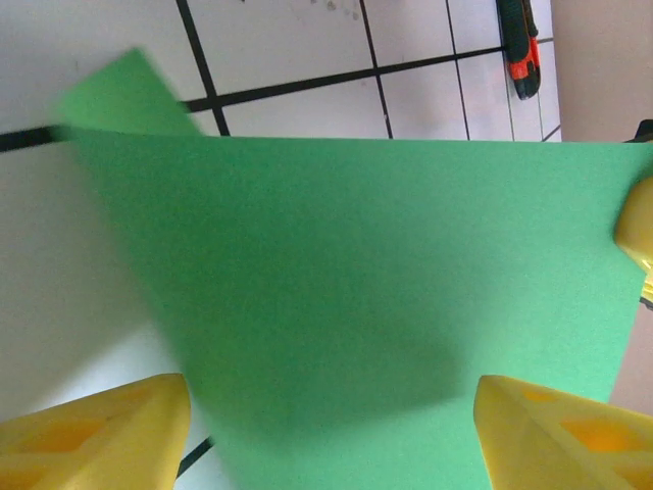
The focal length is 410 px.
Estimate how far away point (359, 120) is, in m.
0.189
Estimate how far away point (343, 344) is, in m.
0.095
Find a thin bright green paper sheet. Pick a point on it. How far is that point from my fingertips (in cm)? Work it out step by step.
Where the fingertips would meet: at (330, 394), depth ≈ 9.4 cm
Thin bright green paper sheet: at (337, 285), depth ≈ 9.0 cm
Ahead = object depth − fingertip depth = 9.0 − 9.4 = -0.4 cm
Right of the fingertips ≈ 0.1 cm
Down from the fingertips ≈ -2.6 cm
Total distance = √(ahead² + right² + down²) = √((-0.4)² + 0.1² + (-2.6)²) = 2.6 cm
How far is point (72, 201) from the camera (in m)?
0.100
